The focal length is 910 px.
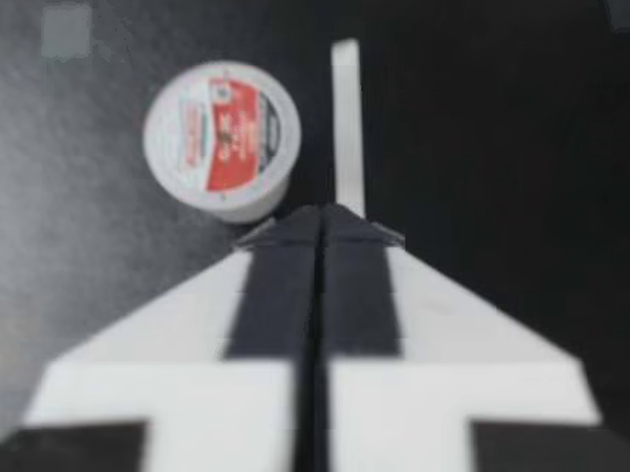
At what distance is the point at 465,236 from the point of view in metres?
0.315

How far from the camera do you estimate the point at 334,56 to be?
33.5cm

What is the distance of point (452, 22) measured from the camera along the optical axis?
336 millimetres

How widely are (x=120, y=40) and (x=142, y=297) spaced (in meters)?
0.099

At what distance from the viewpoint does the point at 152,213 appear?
0.323 meters

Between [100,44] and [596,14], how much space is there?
18.5 centimetres

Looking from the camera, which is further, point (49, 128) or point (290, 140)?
point (49, 128)

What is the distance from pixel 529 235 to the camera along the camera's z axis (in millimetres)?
315

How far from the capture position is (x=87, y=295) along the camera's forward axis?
0.317 meters

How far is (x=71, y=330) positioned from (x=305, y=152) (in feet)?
0.338

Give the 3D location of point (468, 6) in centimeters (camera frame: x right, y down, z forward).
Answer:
(5.7, -8.6, 33.8)

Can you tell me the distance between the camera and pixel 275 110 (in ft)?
0.953

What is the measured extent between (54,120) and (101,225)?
45 mm

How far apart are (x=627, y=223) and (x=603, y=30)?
0.074 m

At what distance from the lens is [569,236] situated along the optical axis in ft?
1.033

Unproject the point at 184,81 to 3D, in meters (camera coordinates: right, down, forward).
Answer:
(-0.043, -0.050, 0.295)

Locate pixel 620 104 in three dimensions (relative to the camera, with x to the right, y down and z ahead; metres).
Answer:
(0.110, -0.047, 0.326)

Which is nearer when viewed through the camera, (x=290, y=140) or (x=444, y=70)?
(x=290, y=140)

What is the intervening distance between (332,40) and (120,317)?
0.417 ft

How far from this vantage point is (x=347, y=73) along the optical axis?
333 mm
